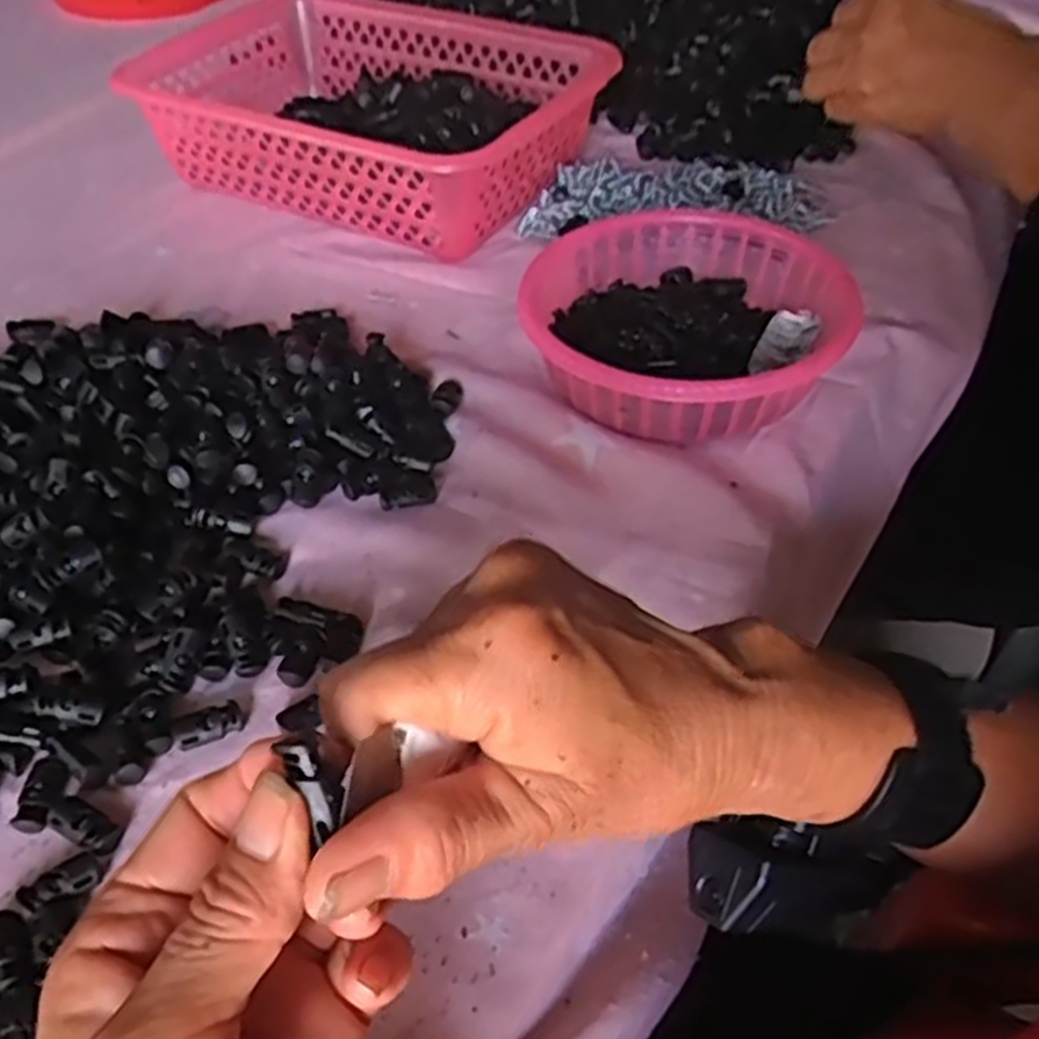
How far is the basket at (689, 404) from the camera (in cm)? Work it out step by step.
Endpoints: (520, 323), (863, 323)
True span ≈ 18.5 cm
Apparent span = 863 - 520 = 343 px
Focal length ≈ 910 px
Distance from the camera = focal length · true span / apparent span = 910 · 18.5 / 343 = 49.1 cm
